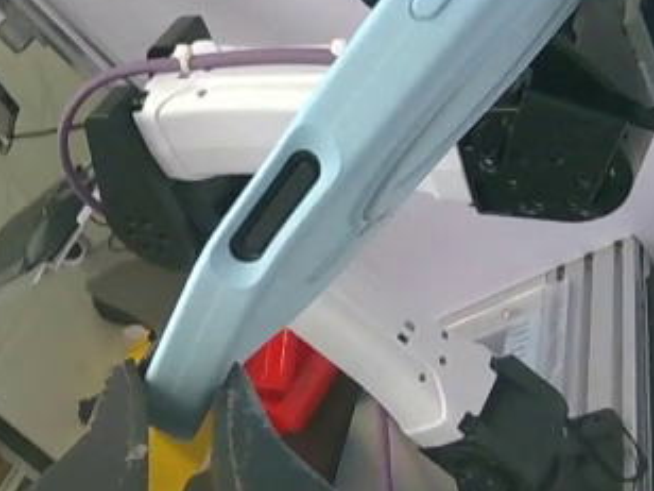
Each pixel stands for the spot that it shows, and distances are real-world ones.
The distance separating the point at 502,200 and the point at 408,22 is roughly 0.234 m.
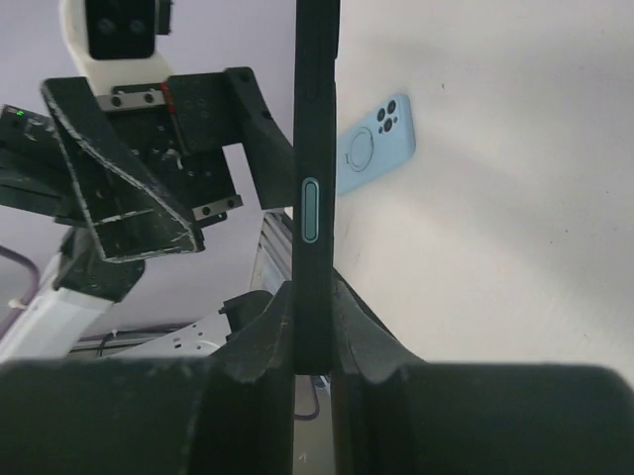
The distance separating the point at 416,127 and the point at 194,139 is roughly 0.260 m.
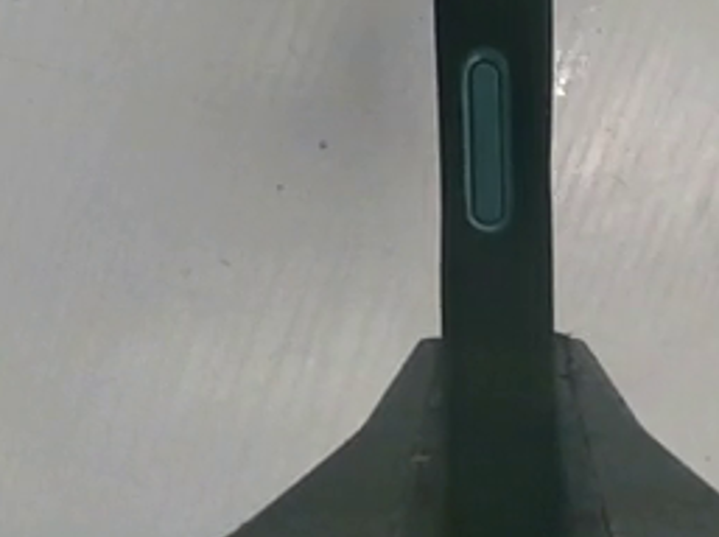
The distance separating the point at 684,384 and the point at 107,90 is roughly 0.153 m.
